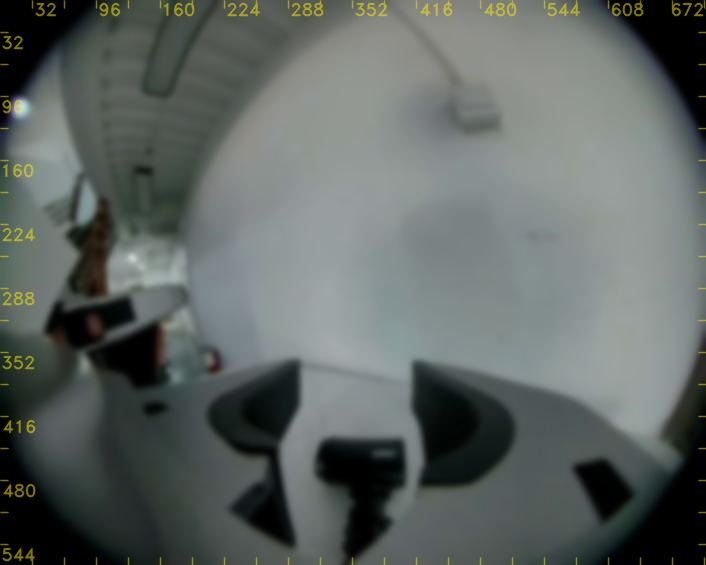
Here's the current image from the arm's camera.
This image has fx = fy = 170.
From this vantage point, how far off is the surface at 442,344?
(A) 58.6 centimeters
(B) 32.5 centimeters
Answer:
(B) 32.5 centimeters
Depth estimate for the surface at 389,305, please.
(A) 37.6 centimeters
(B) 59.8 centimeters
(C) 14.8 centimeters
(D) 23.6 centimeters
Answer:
(A) 37.6 centimeters
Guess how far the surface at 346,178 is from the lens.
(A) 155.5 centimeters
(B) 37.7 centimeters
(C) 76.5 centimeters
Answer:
(B) 37.7 centimeters
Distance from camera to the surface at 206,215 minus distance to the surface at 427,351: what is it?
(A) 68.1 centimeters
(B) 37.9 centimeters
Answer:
(A) 68.1 centimeters
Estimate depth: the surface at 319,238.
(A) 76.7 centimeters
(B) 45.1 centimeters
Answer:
(B) 45.1 centimeters
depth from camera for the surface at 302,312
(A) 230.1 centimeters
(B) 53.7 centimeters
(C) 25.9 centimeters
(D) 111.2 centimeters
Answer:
(B) 53.7 centimeters
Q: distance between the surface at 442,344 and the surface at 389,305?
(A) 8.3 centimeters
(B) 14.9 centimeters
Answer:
(B) 14.9 centimeters
